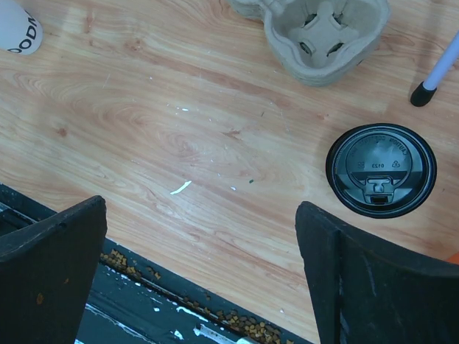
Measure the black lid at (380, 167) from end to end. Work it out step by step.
Actual size: about 9.2 cm
Endpoints: (378, 123), (384, 218)
Size in the image = sqrt((384 - 378)^2 + (218 - 123)^2) = 95 px
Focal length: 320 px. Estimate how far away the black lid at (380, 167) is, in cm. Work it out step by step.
Distance = focal length * actual size / size in the image = 320 * 9.2 / 95 = 31.0 cm
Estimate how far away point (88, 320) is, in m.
0.451
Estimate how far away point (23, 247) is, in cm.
8.6
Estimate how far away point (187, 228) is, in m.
0.426
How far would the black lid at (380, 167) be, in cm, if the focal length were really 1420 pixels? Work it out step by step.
Distance = focal length * actual size / size in the image = 1420 * 9.2 / 95 = 137.5 cm
